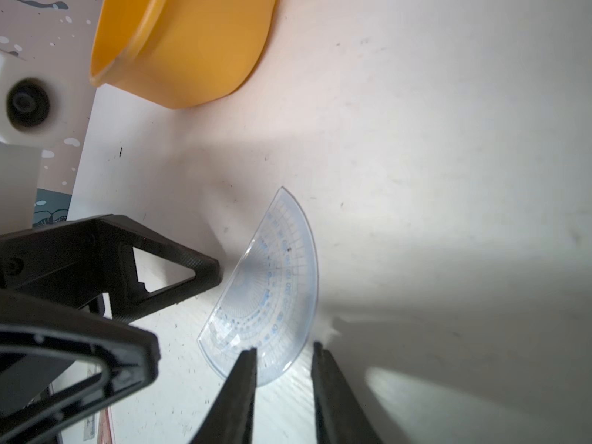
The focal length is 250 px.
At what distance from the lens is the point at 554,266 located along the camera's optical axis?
2.67 inches

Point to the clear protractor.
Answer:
(268, 291)

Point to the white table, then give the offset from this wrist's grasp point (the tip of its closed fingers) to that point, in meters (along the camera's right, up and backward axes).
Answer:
(463,154), offset (0.058, 0.070, 0.014)

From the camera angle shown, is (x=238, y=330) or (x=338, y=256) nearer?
(x=338, y=256)

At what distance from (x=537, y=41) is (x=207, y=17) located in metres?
0.13

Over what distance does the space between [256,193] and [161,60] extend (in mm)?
83

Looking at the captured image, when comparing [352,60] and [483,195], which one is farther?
[352,60]

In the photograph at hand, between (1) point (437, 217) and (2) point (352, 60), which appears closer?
(1) point (437, 217)

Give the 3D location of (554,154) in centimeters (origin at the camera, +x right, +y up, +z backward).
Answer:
(6.8, 1.7, -7.0)

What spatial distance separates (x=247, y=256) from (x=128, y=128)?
0.942 ft

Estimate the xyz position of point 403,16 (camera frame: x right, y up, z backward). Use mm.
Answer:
(42, 76, -101)

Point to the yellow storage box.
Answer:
(174,50)

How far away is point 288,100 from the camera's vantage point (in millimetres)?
133

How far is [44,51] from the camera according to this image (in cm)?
47.2

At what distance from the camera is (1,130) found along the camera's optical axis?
84mm

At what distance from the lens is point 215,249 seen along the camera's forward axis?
0.506 feet

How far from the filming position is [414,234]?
87 mm

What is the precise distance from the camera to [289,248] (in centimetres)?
12.0

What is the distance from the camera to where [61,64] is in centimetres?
49.2

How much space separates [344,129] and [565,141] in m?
0.07
